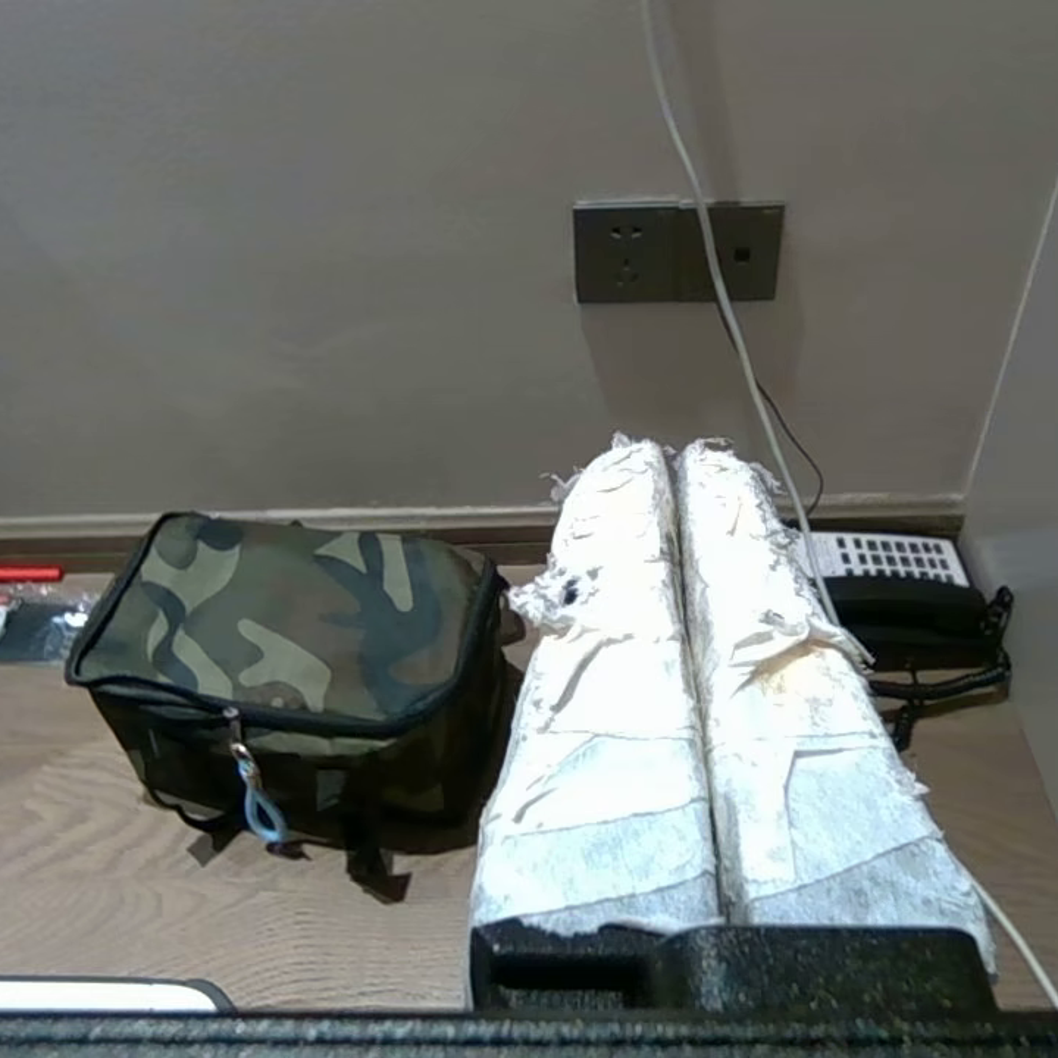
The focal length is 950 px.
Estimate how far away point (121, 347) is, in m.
0.879
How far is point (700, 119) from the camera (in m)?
0.737
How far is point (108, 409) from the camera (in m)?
0.929
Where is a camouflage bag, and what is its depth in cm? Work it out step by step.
Pixel: (291, 647)
Opposite edges: (244, 823), (339, 531)
Apparent size = √((339 - 244)² + (823 - 531)²) = 307 px
Actual size ≈ 25.6 cm
Depth = focal length · actual size / apparent size = 950 · 25.6 / 307 = 79.2 cm
